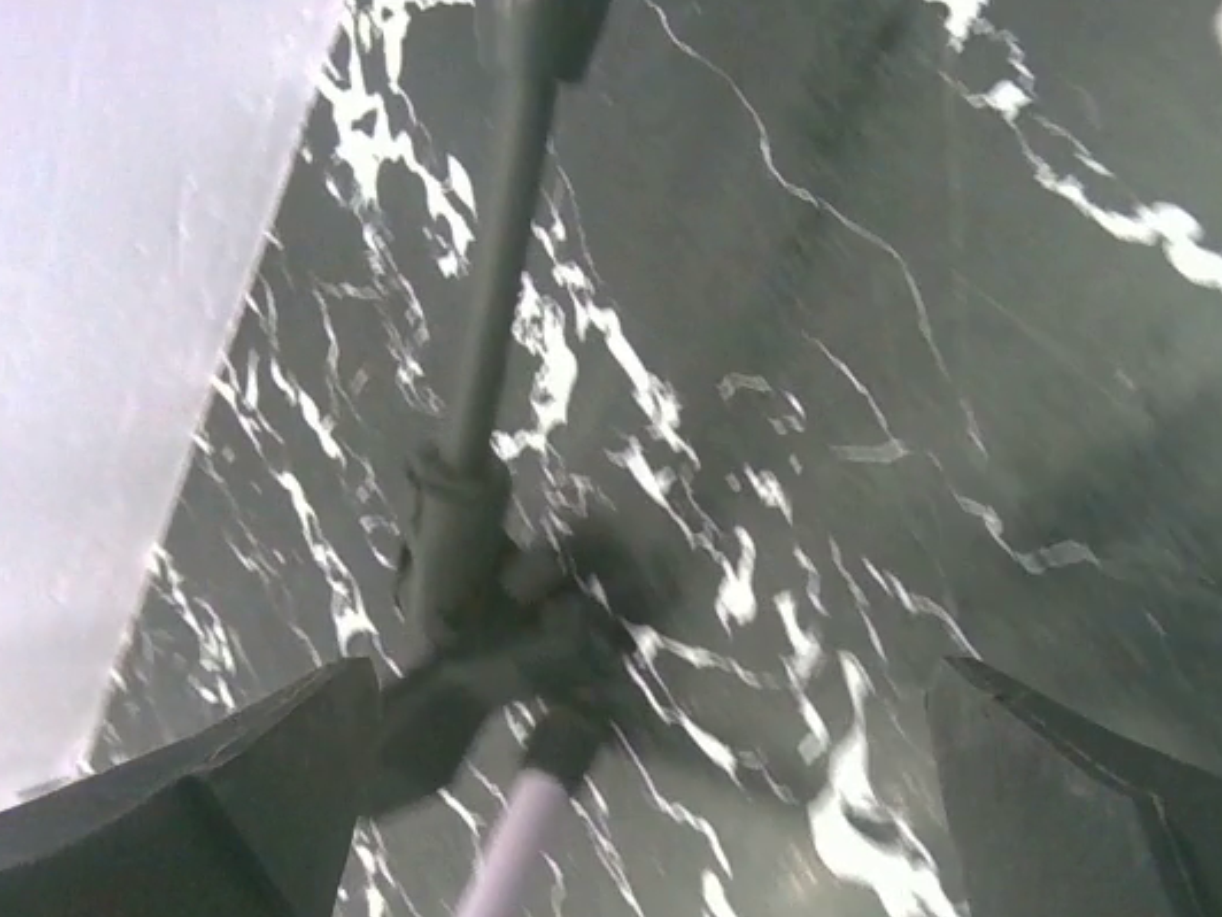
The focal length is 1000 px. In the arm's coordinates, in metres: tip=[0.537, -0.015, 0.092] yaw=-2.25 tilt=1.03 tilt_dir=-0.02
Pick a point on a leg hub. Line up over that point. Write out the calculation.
Leg hub: at (497, 635)
Where the gripper would land: (888, 602)
Error right in the image ≈ -0.084 m
Error up in the image ≈ -0.014 m
Image right, in the arm's axes = (cos(yaw), sin(yaw)) = (cos(-2.25), sin(-2.25)) = (-0.628, -0.778)
Image up, in the arm's axes = (-sin(yaw), cos(yaw)) = (0.778, -0.628)
Move = error right * image right + error up * image up = -0.084 * (-0.628, -0.778) + (-0.014) * (0.778, -0.628) = (0.042, 0.074) m
Target = tip + move = (0.537, -0.015) + (0.042, 0.074) = (0.579, 0.059) m
Distance to move = sqrt(0.042^2 + 0.074^2) = 0.085 m
Lined up before the move (within 0.02 m)? 0.085 >= 0.02, so no
